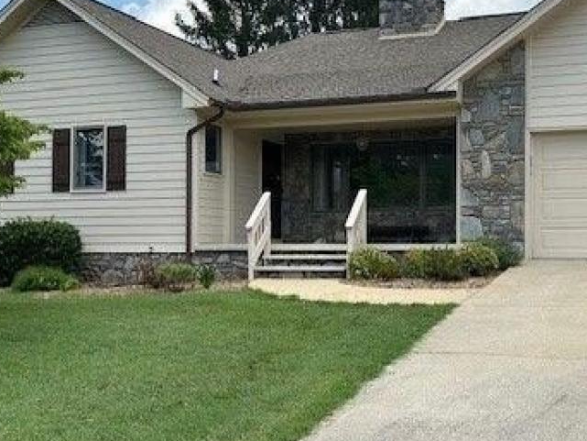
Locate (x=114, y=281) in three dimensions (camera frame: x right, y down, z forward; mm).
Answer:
(-3123, 1087, 15131)

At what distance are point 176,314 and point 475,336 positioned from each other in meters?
3.65

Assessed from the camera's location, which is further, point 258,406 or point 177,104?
point 177,104

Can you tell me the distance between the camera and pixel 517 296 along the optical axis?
977cm

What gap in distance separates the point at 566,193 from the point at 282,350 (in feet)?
22.9

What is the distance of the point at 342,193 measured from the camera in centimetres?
1703

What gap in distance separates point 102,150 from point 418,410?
37.2 feet

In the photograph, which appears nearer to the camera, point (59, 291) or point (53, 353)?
point (53, 353)

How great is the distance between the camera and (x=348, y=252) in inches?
500

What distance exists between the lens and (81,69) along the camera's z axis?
51.5 feet

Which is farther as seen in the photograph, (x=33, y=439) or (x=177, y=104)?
(x=177, y=104)

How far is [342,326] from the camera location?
28.3ft

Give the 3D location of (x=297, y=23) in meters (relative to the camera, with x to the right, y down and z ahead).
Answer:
(0.21, -9.06, 38.54)

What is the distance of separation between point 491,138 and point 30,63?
869cm

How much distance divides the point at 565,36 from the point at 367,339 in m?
7.32

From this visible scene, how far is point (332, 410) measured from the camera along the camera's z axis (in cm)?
563

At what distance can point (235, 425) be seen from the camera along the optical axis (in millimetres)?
5374

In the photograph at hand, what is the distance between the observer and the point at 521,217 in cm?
1294

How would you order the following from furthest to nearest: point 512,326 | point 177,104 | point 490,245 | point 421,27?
point 421,27 > point 177,104 > point 490,245 > point 512,326

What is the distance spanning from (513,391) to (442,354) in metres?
1.42

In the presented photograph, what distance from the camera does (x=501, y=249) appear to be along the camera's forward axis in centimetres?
1227

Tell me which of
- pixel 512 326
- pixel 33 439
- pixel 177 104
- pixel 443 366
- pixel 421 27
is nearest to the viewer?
pixel 33 439

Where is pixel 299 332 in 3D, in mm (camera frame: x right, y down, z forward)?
(71, 1134, 8468)
